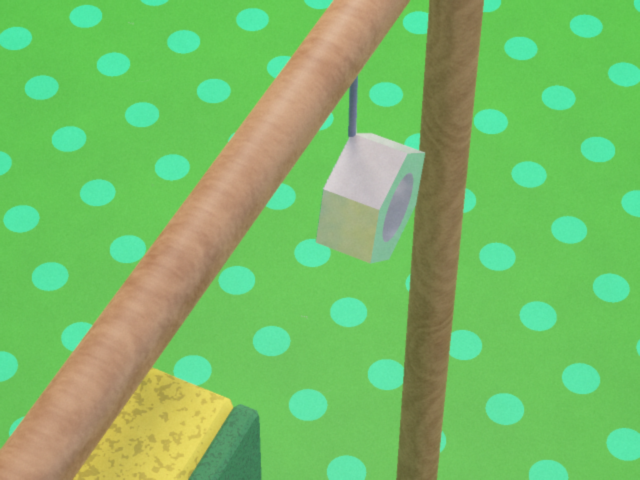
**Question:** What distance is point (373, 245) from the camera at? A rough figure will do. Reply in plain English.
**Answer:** About 54 centimetres from the camera.

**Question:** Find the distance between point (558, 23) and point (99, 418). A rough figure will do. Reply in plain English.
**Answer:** Roughly 81 centimetres in a straight line.

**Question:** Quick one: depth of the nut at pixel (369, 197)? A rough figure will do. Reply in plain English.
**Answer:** Close to 53 centimetres.

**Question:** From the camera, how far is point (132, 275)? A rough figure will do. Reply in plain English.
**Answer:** The camera is 45 centimetres from point (132, 275).

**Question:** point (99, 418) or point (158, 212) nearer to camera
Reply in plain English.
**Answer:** It looks like point (99, 418) is nearer.

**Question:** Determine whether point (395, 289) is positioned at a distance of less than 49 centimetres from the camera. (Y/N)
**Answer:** N.

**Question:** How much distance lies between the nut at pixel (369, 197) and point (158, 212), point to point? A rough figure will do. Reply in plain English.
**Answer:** Roughly 57 centimetres.

